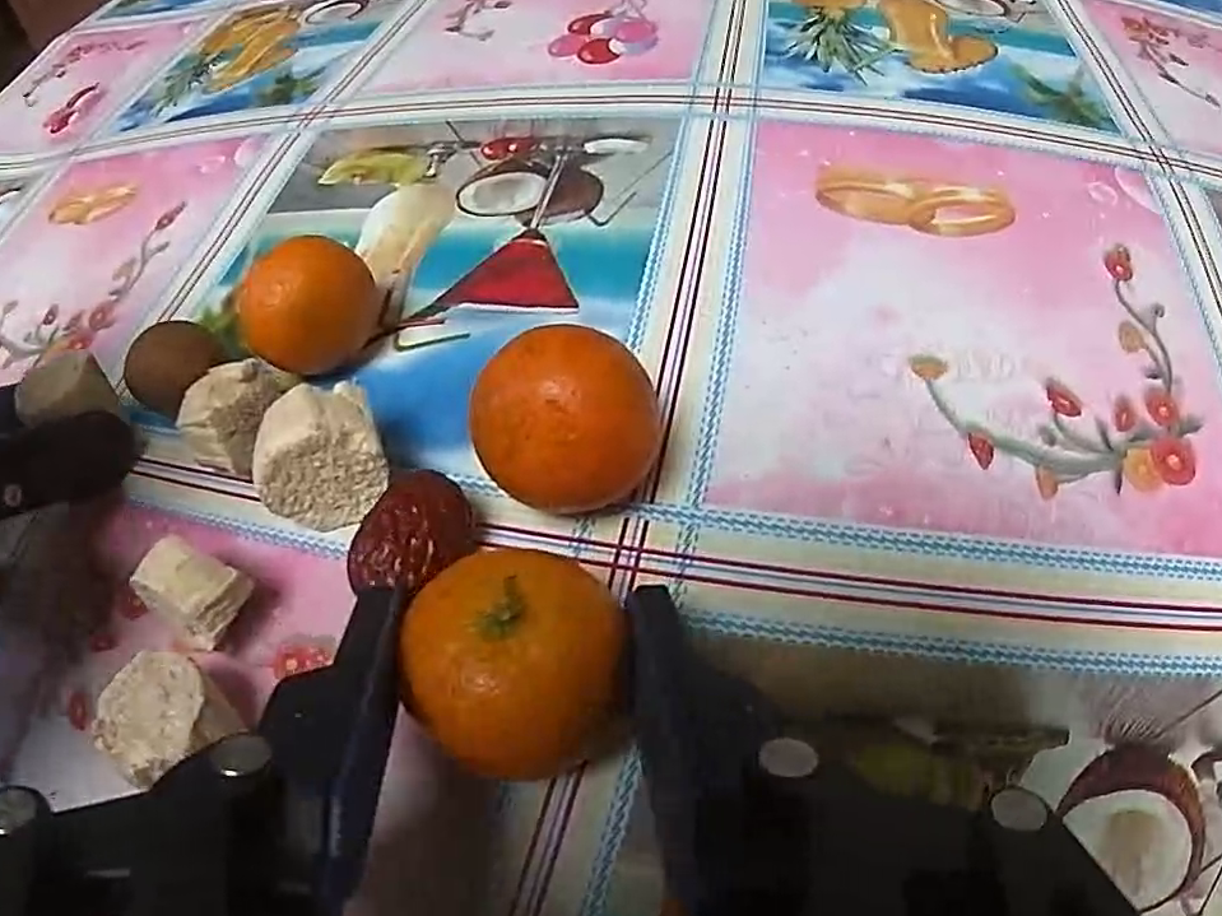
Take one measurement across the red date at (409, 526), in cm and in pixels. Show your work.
Real size ≈ 2.5 cm
Edges: (347, 572), (462, 489)
Apparent size = sqrt((462 - 347)^2 + (572 - 489)^2) = 142 px
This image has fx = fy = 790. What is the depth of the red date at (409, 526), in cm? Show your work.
Depth = focal length * real size / apparent size = 790 * 2.5 / 142 = 13.9 cm
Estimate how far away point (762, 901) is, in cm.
6.3
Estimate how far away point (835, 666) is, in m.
0.12
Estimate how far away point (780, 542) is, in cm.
13.3
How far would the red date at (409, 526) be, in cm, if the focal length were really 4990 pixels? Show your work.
Depth = focal length * real size / apparent size = 4990 * 2.5 / 142 = 87.9 cm
